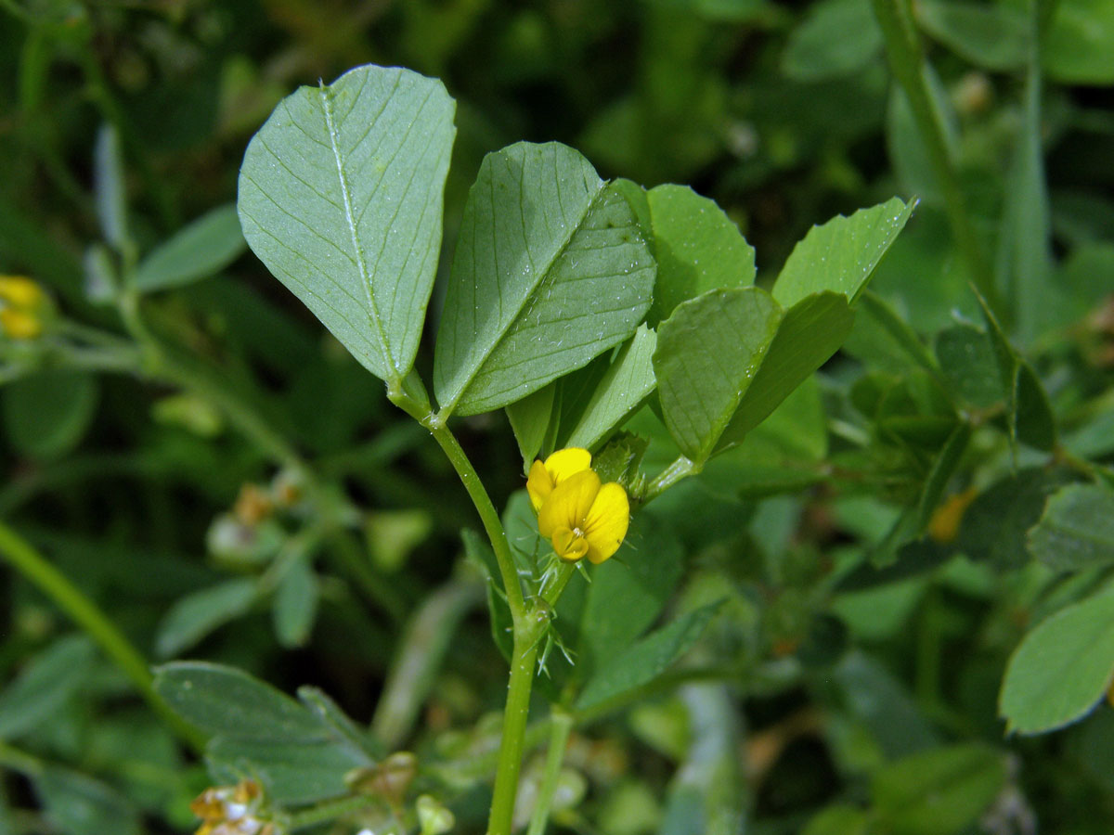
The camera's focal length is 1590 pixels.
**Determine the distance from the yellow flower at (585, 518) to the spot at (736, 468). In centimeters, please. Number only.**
2.8

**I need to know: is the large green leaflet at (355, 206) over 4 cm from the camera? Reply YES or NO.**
YES

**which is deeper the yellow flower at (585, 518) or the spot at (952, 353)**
spot at (952, 353)

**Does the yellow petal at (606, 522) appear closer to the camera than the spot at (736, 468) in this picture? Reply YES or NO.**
YES

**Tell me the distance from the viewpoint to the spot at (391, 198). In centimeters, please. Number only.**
8.1

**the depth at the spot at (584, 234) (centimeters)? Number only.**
8.2

